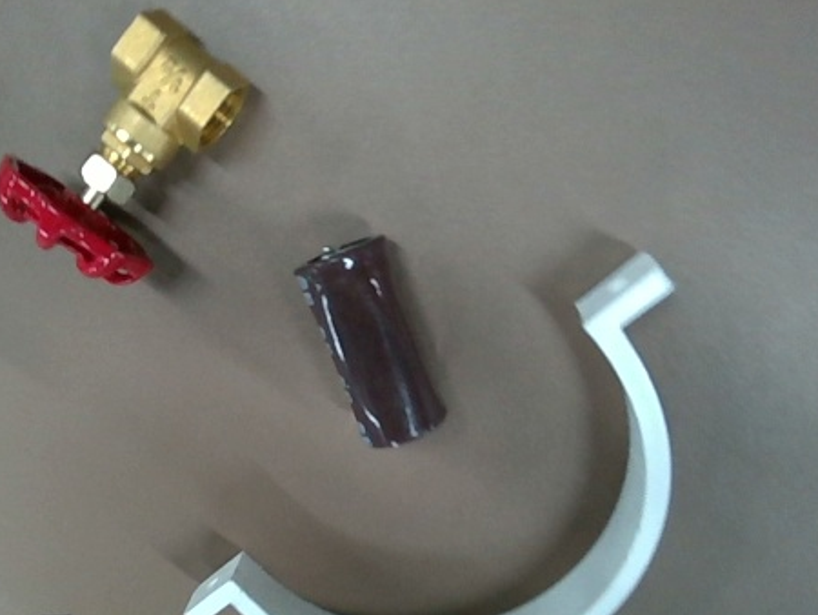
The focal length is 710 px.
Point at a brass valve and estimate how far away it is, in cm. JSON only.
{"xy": [179, 99], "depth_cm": 20.1}
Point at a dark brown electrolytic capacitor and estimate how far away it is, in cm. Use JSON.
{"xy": [348, 286], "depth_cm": 21.5}
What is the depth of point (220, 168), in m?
0.229
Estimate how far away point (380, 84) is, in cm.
21.2
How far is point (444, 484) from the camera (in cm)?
25.3
